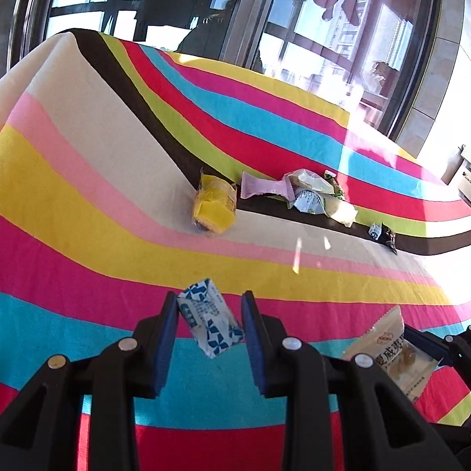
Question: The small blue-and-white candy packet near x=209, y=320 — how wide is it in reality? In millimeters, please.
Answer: 21

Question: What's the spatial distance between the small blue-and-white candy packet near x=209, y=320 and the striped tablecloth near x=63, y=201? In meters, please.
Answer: 0.124

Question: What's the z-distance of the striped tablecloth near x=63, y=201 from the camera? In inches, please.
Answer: 5.6

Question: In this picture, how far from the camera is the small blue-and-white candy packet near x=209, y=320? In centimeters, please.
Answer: 11.1

